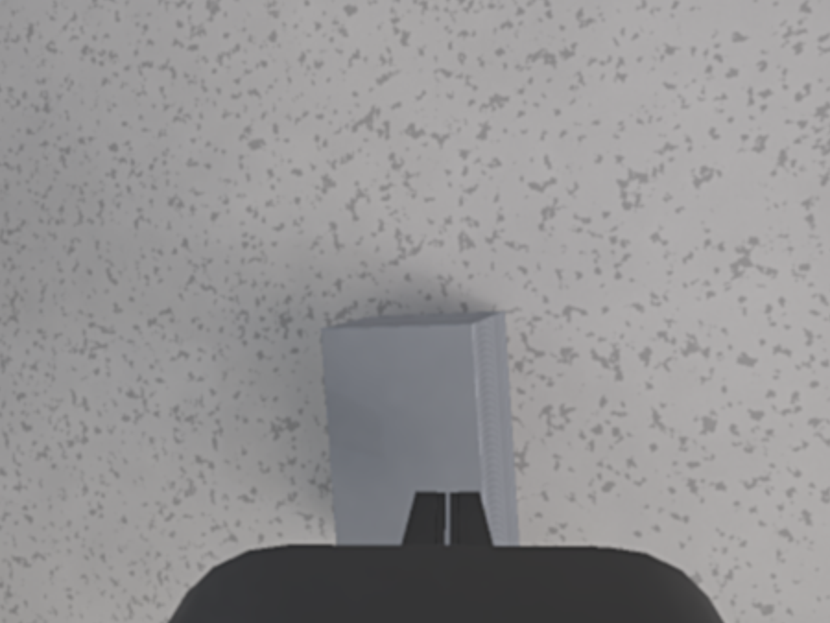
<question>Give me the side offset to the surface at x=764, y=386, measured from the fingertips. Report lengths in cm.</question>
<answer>right 8.0</answer>
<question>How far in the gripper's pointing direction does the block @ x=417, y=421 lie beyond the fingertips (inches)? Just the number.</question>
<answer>0.9</answer>
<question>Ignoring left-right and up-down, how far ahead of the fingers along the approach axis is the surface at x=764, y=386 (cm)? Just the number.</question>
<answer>2.9</answer>
